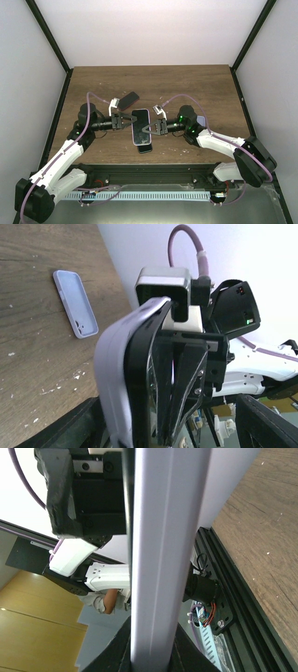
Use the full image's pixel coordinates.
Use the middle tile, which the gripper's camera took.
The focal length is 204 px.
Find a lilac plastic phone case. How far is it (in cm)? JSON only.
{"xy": [111, 384], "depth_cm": 6.9}
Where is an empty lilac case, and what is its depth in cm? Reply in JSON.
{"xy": [76, 303], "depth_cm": 45.7}
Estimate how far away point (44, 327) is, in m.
0.365
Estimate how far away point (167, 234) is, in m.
0.700
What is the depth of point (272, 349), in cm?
38.8
